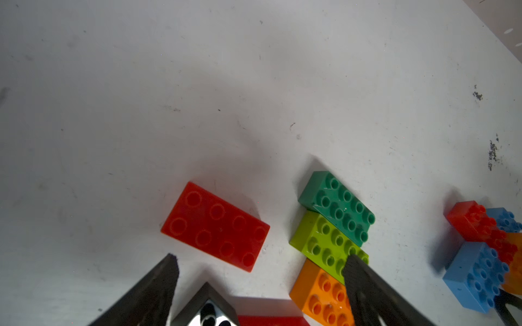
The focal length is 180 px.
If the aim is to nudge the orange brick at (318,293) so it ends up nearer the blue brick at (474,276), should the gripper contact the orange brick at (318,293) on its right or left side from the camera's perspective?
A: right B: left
B: left
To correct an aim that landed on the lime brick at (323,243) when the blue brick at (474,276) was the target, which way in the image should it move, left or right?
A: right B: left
A: right
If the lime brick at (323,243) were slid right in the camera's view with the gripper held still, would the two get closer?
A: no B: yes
A: no
